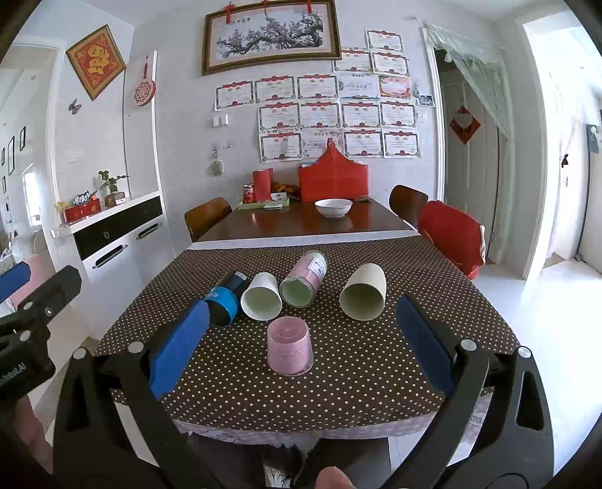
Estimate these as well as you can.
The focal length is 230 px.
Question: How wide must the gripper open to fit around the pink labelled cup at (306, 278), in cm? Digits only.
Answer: 6.6

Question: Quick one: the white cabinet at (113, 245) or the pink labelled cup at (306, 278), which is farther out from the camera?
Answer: white cabinet

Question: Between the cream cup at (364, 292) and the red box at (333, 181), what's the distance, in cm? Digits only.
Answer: 99.9

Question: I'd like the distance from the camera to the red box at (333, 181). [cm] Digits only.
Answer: 133.2

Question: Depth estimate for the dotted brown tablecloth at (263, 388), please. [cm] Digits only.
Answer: 26.3

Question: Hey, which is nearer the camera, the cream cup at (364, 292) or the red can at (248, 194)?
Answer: cream cup

